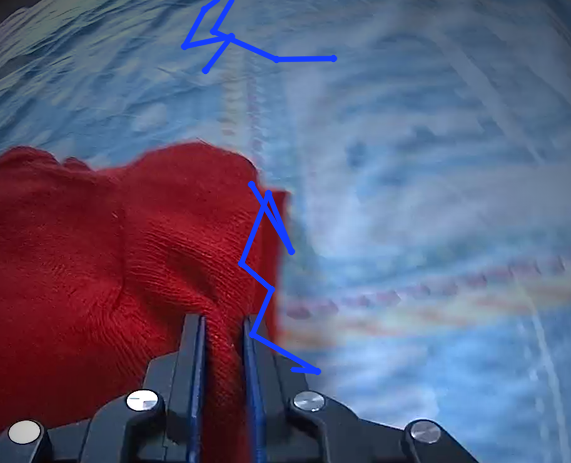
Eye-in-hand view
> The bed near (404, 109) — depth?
8.6 inches.
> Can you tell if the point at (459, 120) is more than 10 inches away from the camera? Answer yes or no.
No.
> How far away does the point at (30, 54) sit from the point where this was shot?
19.6 inches.
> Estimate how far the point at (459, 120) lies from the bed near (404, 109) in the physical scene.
1.4 inches.
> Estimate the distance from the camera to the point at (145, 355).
4.5 inches.
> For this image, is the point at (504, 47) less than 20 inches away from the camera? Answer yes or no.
Yes.
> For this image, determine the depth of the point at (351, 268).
6.6 inches.
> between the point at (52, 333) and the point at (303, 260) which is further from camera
The point at (303, 260).
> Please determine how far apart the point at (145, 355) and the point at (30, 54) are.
25.1 inches.
